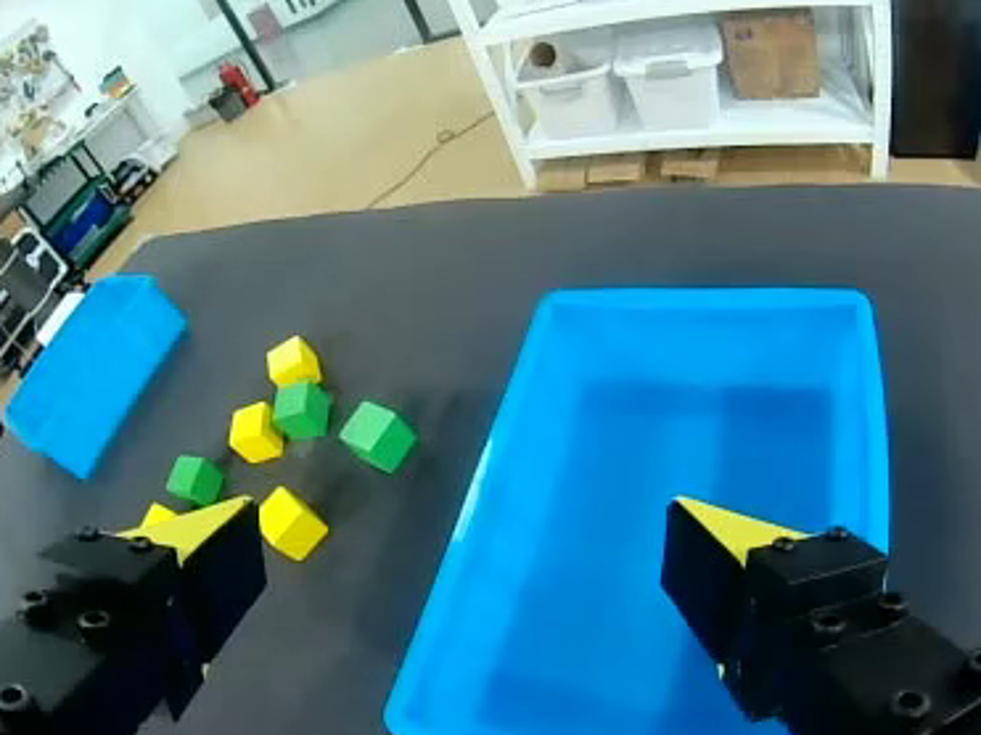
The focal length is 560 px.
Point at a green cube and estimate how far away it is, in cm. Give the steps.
Location: (374, 429)
Edge pixels: (352, 418), (407, 455)
Size in pixels = √((407 − 352)² + (455 − 418)²) = 66 px
True size ≈ 4.1 cm
Distance = focal length × true size ÷ size in pixels = 560 × 4.1 ÷ 66 = 34.8 cm
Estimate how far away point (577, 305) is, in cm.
28.3
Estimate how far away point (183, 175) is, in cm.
359.0
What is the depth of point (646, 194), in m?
0.44
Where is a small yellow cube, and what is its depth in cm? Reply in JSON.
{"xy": [292, 363], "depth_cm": 40.9}
